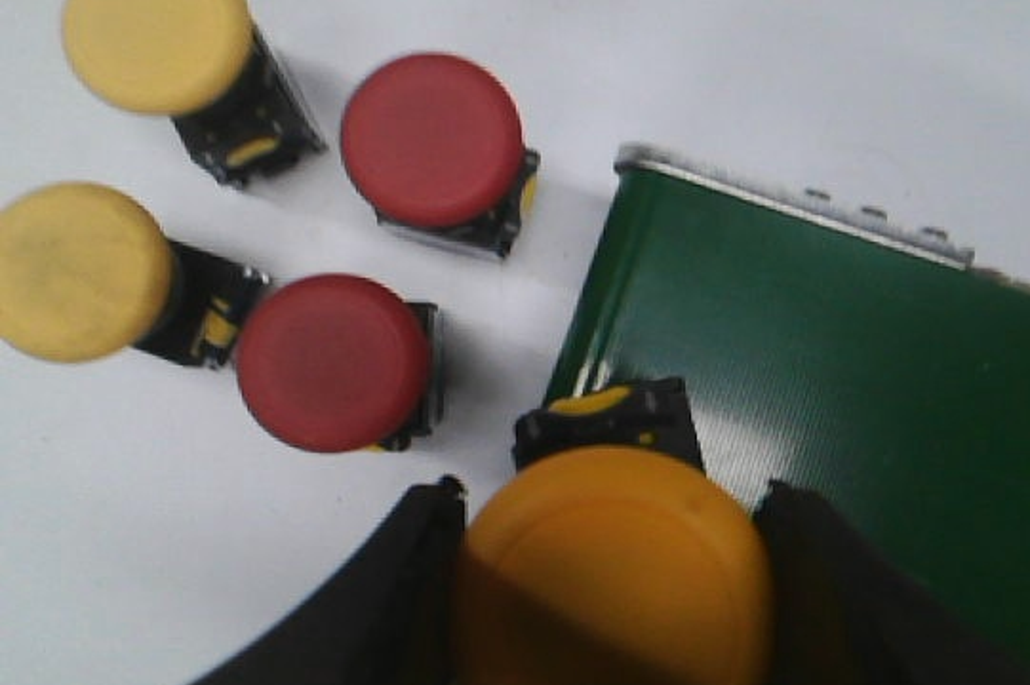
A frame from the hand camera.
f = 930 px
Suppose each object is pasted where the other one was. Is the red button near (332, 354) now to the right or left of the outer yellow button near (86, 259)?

left

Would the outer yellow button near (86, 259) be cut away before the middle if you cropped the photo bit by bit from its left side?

yes

